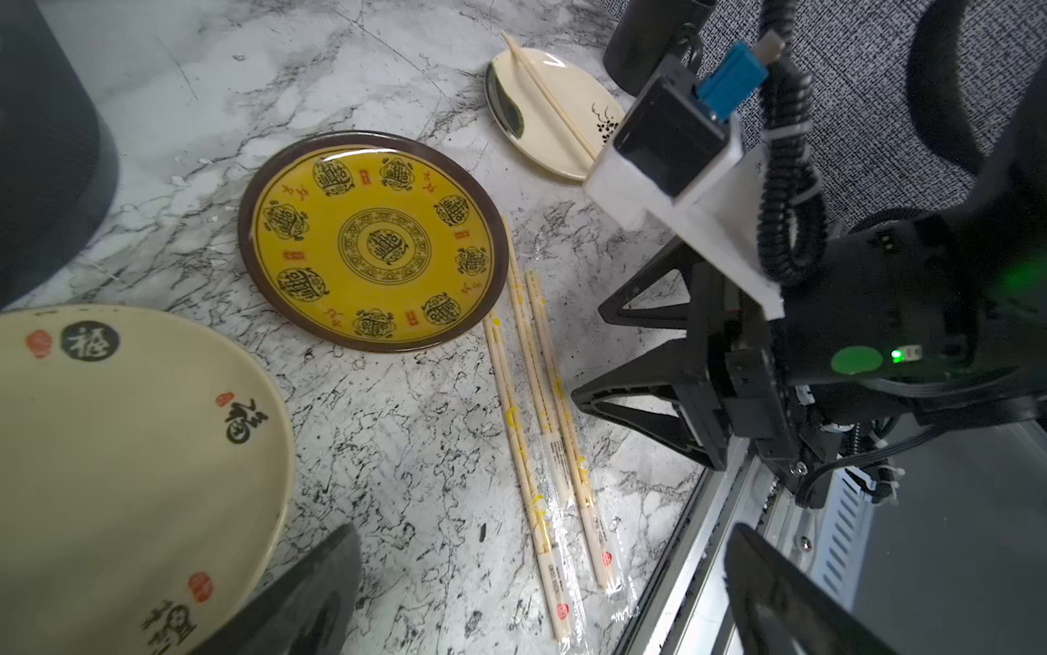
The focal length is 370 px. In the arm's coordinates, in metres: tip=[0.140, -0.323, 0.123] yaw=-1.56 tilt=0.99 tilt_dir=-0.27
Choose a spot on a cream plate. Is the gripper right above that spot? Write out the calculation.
Cream plate: at (147, 438)
Going straight down, the gripper lands at: (451, 535)
Error right in the picture: about -0.132 m
Error up in the picture: about 0.035 m
Picture right, in the arm's axes = (cos(yaw), sin(yaw)) = (cos(-1.56), sin(-1.56)) = (0.011, -1.000)
Picture up, in the arm's axes = (-sin(yaw), cos(yaw)) = (1.000, 0.011)
Move = error right * picture right + error up * picture up = -0.132 * (0.011, -1.000) + 0.035 * (1.000, 0.011) = (0.034, 0.132) m
Target = tip + move = (0.140, -0.323) + (0.034, 0.132) = (0.174, -0.191) m
Length of the move = sqrt(0.034^2 + 0.132^2) = 0.136 m
Lined up (within 0.02 m)? 0.136 >= 0.02, so no
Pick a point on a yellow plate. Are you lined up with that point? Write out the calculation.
Yellow plate: at (376, 246)
Going straight down, the gripper lands at: (451, 535)
Error right in the picture: about -0.062 m
Error up in the picture: about 0.149 m
Picture right, in the arm's axes = (cos(yaw), sin(yaw)) = (cos(-1.56), sin(-1.56)) = (0.011, -1.000)
Picture up, in the arm's axes = (-sin(yaw), cos(yaw)) = (1.000, 0.011)
Move = error right * picture right + error up * picture up = -0.062 * (0.011, -1.000) + 0.149 * (1.000, 0.011) = (0.148, 0.064) m
Target = tip + move = (0.140, -0.323) + (0.148, 0.064) = (0.288, -0.259) m
Length of the move = sqrt(0.148^2 + 0.064^2) = 0.161 m
Lined up (within 0.02 m)? 0.161 >= 0.02, so no
